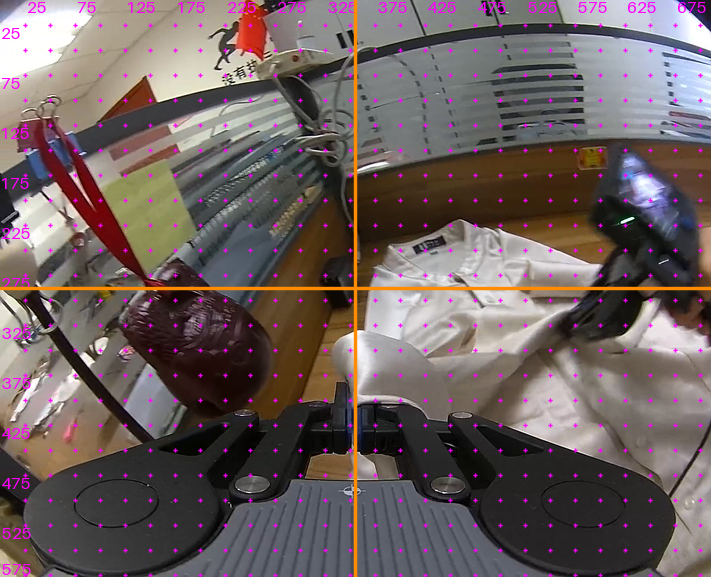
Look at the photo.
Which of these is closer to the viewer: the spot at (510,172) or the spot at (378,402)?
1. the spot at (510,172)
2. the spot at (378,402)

2.

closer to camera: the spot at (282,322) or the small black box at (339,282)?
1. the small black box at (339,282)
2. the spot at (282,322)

2.

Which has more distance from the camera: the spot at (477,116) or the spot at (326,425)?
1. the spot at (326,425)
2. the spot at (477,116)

2.

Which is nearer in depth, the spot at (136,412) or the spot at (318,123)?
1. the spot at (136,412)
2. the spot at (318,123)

1.

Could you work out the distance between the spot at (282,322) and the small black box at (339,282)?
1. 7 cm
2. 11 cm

2.

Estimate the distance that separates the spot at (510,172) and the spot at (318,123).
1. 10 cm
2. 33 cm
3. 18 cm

2.

